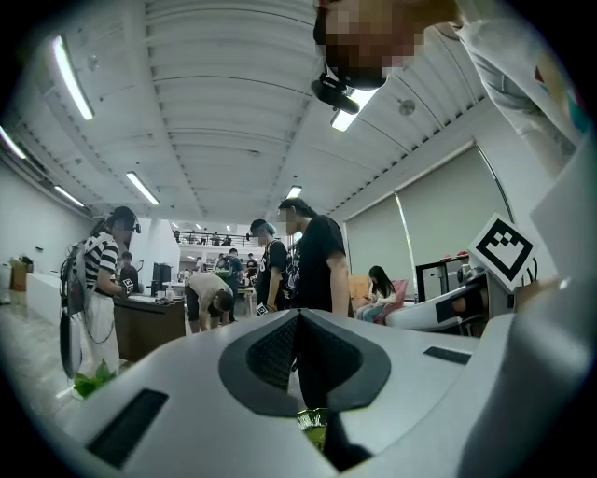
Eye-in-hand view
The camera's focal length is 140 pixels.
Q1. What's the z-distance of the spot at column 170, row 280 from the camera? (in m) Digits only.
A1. 4.040

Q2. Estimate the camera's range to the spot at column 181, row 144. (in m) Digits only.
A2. 1.527

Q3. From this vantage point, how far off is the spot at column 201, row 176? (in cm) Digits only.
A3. 232.3

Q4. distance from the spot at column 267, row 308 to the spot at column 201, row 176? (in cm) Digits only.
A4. 274.2

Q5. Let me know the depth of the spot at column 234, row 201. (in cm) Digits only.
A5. 333.7

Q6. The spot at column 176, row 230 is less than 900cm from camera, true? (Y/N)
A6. Y

